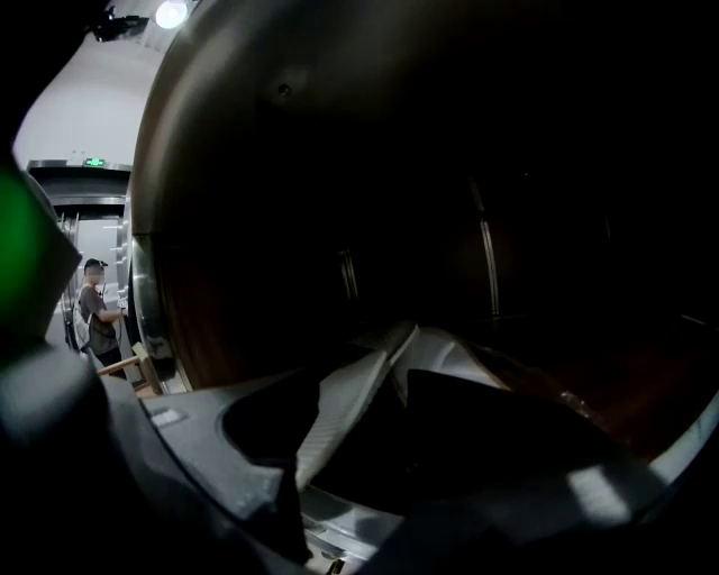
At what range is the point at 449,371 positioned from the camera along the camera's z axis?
149mm

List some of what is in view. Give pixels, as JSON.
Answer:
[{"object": "pale slipper", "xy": [364, 388]}]
